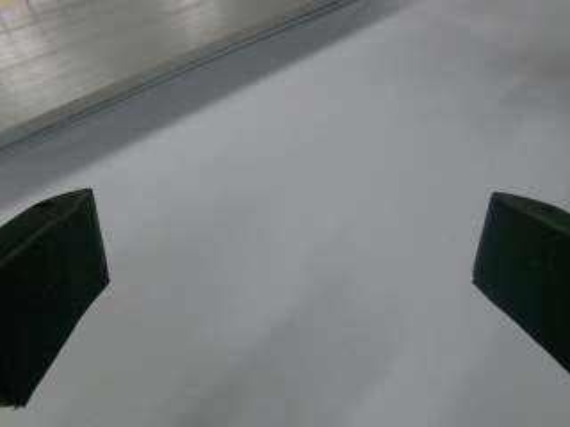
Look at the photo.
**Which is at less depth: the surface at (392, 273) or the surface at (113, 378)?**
The surface at (113, 378).

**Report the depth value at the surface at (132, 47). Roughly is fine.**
About 28 cm.

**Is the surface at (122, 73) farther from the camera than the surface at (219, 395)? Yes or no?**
Yes.

